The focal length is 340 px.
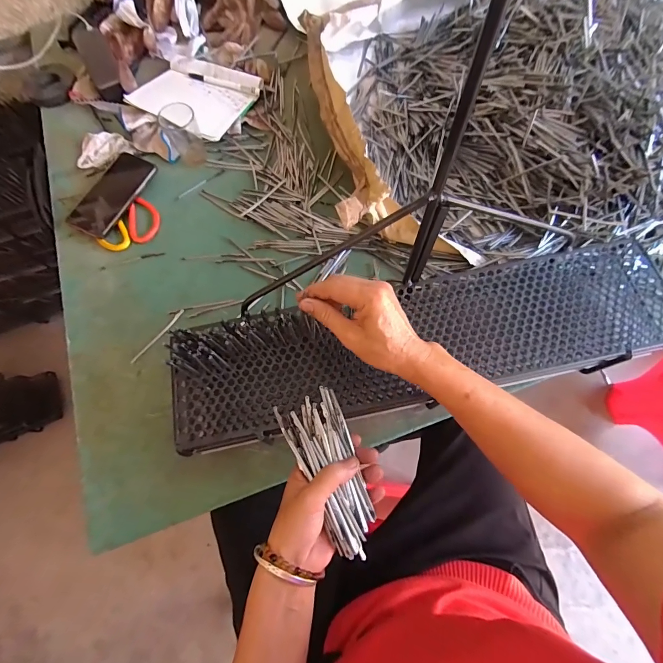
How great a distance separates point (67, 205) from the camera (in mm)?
581

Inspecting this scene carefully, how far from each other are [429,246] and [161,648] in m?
1.253

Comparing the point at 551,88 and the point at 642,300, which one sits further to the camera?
the point at 551,88

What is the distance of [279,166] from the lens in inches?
23.83

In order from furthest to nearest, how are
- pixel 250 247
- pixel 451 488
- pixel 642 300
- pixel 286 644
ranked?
pixel 250 247
pixel 451 488
pixel 642 300
pixel 286 644

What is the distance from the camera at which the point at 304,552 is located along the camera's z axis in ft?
0.985

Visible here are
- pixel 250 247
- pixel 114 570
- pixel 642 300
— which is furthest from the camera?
pixel 114 570

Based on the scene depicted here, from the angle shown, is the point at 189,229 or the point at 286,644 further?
the point at 189,229

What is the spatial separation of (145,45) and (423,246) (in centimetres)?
77.7

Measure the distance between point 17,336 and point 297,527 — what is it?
1.496 meters

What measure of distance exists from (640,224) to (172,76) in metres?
0.872

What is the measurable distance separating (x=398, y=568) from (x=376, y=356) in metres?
0.305

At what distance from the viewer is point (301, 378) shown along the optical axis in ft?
1.298

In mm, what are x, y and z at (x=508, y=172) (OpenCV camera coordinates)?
(288, -260, 551)

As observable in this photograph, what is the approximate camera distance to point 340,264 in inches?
21.24

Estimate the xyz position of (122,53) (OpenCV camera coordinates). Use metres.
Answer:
(-0.429, -0.570, 0.694)

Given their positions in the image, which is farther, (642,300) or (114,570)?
(114,570)

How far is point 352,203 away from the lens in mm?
463

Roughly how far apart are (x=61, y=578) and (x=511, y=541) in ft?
3.821

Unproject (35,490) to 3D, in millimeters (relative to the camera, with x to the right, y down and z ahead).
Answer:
(-879, 473, 1003)

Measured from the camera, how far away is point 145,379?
1.611 feet

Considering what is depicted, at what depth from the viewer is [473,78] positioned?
20.3 centimetres

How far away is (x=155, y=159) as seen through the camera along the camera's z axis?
61.6 centimetres
